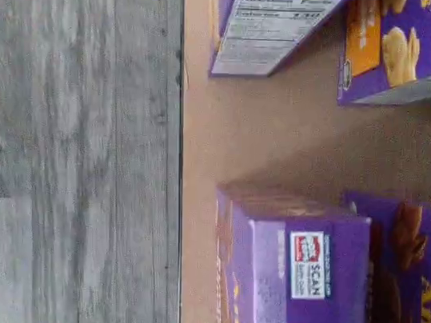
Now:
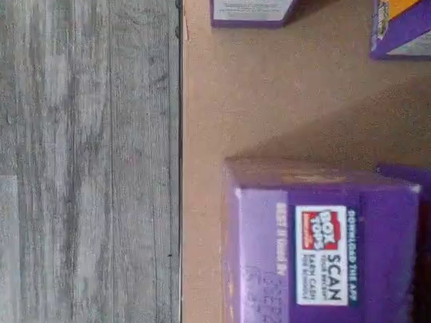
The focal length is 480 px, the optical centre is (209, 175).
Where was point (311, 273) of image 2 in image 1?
[300, 277]
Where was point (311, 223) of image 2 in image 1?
[300, 244]
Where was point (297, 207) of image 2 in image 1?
[291, 233]
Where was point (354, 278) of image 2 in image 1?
[328, 280]
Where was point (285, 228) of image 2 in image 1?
[283, 247]
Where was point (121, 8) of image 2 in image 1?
[127, 55]
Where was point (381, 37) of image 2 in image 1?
[345, 89]
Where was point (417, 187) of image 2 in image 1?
[369, 219]
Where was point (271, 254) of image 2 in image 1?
[274, 265]
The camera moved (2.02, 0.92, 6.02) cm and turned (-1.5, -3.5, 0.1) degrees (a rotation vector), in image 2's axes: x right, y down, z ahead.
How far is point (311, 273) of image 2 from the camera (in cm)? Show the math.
Same point in image 1: (300, 277)
Lens distortion: small
With the camera's turn undone = (300, 277) rotated by (1.5, 3.5, -0.1) degrees = (330, 265)
Parallax in x = 330 - 311 = 19 px
Pixels from centre = 330 - 209 = 121 px
Depth = (focal length · move right - pixels from centre · move ahead) / parallax = (480 · 2.02 - 121 · 6.02) / 19 = (969.6 - 728.42) / 19 = 241.18 / 19 = 12.7 cm
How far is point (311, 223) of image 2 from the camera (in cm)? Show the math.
Same point in image 1: (300, 244)
Lens distortion: small
With the camera's turn undone = (300, 244) rotated by (1.5, 3.5, -0.1) degrees = (331, 232)
Parallax in x = 331 - 311 = 20 px
Pixels from centre = 331 - 209 = 122 px
Depth = (focal length · move right - pixels from centre · move ahead) / parallax = (480 · 2.02 - 122 · 6.02) / 20 = (969.6 - 734.44) / 20 = 235.16 / 20 = 11.8 cm
